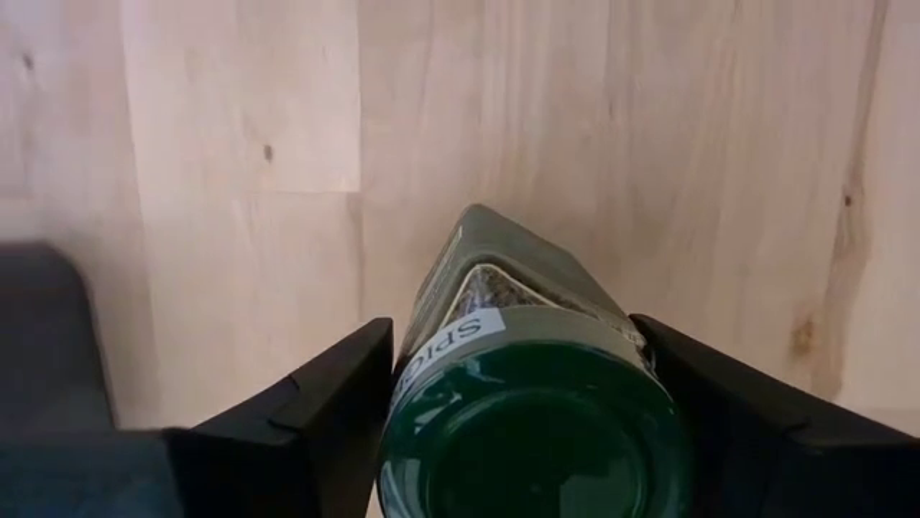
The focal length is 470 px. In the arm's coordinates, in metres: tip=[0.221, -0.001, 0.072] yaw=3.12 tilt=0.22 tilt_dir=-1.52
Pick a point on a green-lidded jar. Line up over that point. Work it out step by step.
Green-lidded jar: pixel (525, 389)
Going straight down, the gripper lands at: (506, 345)
Error right in the picture ≈ 0.000 m
Error up in the picture ≈ 0.008 m, ignoring height (the point only appears below the landing spot because of the viewpoint)
Picture right, in the arm's axes = (cos(yaw), sin(yaw)) = (cos(3.12), sin(3.12)) = (-1.000, 0.022)
Picture up, in the arm's axes = (-sin(yaw), cos(yaw)) = (-0.022, -1.000)
Move = error right · picture right + error up · picture up = 0.000 · (-1.000, 0.022) + 0.008 · (-0.022, -1.000) = (0.000, -0.008) m
New position = tip + move = (0.221, -0.001) + (0.000, -0.008) = (0.221, -0.009) m
Distance to move = √(0.000² + (-0.008)²) = 0.008 m
Lined up to begin with (within 0.02 m)? 0.008 < 0.02, so yes
